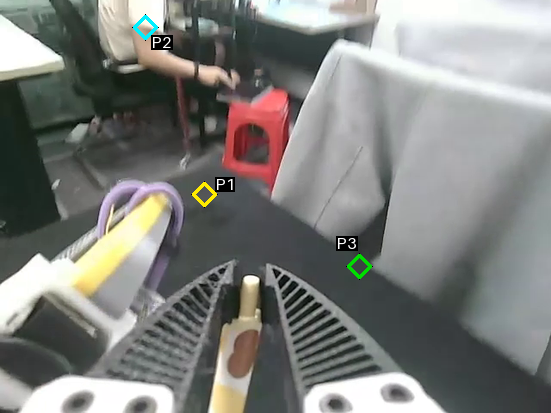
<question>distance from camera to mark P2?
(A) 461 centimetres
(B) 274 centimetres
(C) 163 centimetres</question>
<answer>C</answer>
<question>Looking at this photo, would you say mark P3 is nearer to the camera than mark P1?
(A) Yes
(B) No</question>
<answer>A</answer>
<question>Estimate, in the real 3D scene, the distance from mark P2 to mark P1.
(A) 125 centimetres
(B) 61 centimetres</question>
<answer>A</answer>
